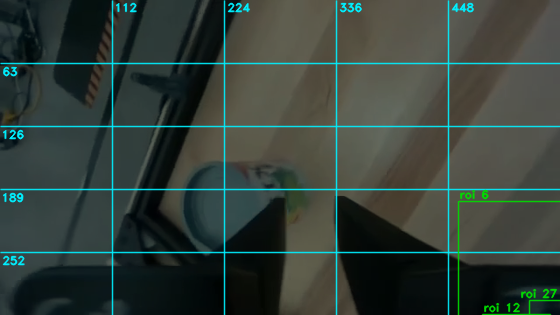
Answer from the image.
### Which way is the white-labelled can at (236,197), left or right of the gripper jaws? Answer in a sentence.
I'd say left.

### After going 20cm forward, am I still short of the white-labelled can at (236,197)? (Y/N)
N.

